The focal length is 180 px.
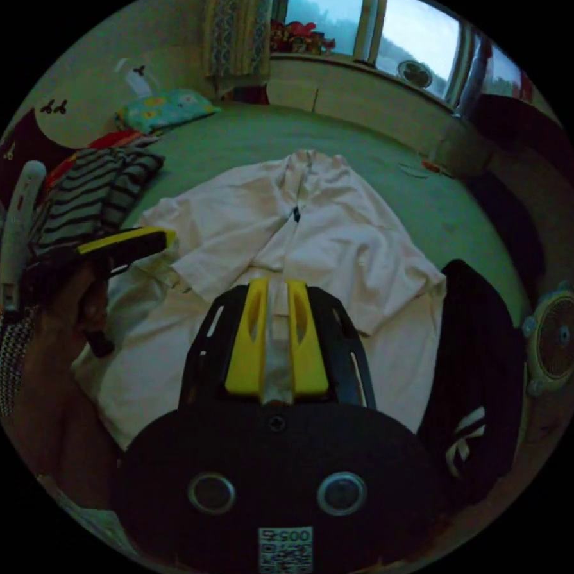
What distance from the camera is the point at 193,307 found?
0.768 ft

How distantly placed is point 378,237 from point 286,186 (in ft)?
0.683

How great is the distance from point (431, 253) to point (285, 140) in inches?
25.92

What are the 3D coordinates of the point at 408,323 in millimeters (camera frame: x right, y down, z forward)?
(177, 52, 223)

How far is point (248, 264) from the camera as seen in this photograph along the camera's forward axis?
27.2cm

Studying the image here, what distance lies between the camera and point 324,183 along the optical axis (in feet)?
1.245

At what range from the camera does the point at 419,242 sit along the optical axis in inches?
13.89

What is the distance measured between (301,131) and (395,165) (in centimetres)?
47.6

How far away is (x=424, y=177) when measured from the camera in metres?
0.641

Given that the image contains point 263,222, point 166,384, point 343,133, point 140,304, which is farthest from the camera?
point 343,133

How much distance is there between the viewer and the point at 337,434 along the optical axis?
0.138 ft

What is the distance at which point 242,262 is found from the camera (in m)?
0.272

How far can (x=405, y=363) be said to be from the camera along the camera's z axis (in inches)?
7.91

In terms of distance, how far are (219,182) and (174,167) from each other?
22.8cm

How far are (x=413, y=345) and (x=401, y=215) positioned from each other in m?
0.358

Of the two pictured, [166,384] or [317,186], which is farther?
[317,186]

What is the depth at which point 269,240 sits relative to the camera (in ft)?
0.976

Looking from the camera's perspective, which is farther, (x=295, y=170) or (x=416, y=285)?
(x=295, y=170)

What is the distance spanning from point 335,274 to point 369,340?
0.354 feet

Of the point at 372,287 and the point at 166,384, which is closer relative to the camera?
the point at 166,384

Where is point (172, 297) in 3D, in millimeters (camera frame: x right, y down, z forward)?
(-173, 15, 238)

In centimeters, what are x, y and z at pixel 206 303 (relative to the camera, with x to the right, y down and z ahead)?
(-11.4, 2.2, 23.9)

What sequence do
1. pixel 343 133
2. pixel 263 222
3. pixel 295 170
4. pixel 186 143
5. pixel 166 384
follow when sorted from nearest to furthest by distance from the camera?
1. pixel 166 384
2. pixel 263 222
3. pixel 295 170
4. pixel 186 143
5. pixel 343 133
